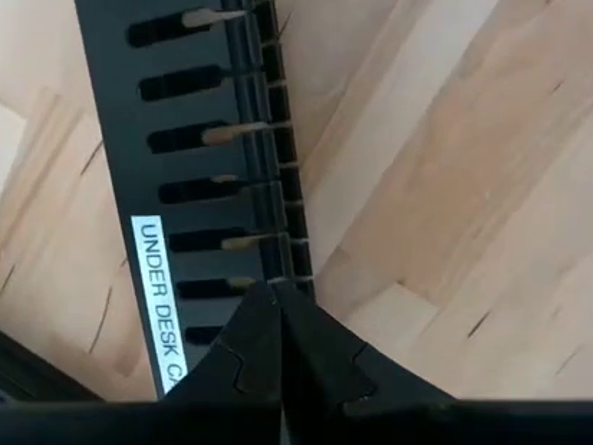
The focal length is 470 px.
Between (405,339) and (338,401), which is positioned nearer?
(338,401)

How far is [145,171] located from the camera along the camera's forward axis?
141 millimetres

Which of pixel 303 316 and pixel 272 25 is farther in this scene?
pixel 272 25

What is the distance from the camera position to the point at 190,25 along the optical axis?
0.433ft

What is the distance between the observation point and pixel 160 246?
0.474 feet

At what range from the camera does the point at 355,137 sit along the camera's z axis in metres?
0.172

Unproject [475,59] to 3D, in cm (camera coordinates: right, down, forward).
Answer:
(6.0, -5.5, 16.6)

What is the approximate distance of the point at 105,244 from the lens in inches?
7.30

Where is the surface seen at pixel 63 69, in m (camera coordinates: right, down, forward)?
(-0.090, -0.060, 0.171)

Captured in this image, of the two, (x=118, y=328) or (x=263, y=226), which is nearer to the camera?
(x=263, y=226)

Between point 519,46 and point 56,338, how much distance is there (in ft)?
0.699

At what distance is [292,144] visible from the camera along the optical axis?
167 mm

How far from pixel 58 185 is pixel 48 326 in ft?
0.211

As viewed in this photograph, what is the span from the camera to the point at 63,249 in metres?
0.186

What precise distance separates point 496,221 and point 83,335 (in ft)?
0.566

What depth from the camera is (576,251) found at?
17.8cm

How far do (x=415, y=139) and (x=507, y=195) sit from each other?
3.8 centimetres
